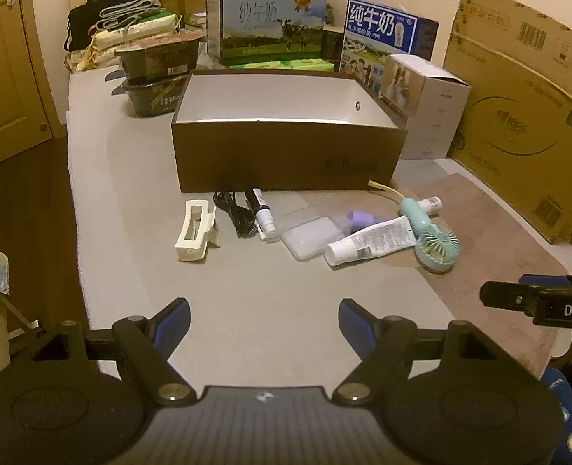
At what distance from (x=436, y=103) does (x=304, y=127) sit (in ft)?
0.994

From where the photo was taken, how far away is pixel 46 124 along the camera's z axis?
1327 mm

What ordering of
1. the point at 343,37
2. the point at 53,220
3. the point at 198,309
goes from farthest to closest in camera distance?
the point at 53,220 > the point at 343,37 > the point at 198,309

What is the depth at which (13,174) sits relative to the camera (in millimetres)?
1162

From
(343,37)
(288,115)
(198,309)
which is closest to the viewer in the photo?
(198,309)

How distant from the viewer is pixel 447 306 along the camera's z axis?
35.4cm

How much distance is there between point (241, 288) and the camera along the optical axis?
34.9 cm

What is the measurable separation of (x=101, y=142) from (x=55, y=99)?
1.319 m

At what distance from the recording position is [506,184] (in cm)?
52.0

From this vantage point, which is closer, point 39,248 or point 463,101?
point 463,101

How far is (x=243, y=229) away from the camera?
1.304ft

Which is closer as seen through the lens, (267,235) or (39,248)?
(267,235)

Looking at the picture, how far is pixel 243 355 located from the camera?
29.4cm

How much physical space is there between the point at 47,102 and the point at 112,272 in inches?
65.23

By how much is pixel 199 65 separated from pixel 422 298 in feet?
2.262

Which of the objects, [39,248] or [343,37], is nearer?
[343,37]

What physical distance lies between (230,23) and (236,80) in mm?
152

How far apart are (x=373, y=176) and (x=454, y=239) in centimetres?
16.5

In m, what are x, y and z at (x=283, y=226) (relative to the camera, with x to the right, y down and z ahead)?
(-0.003, -0.009, 0.423)

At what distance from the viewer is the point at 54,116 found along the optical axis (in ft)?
4.374

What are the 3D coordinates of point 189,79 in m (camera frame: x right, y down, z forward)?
(-0.177, -0.286, 0.505)

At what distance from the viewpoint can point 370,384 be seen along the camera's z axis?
64 mm

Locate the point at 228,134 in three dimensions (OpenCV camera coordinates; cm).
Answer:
(-7.5, -13.0, 38.6)
